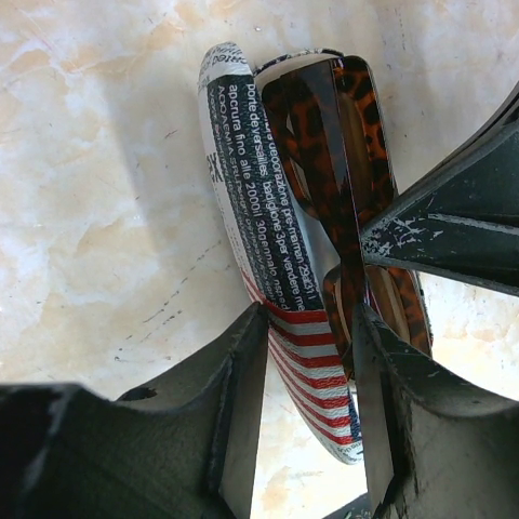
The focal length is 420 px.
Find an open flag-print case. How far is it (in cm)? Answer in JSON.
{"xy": [240, 217], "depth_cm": 13.4}
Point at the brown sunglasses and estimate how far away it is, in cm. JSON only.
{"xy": [330, 150], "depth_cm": 15.7}
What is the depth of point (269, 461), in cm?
21.4
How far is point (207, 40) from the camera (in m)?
0.18
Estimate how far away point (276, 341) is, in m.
0.15
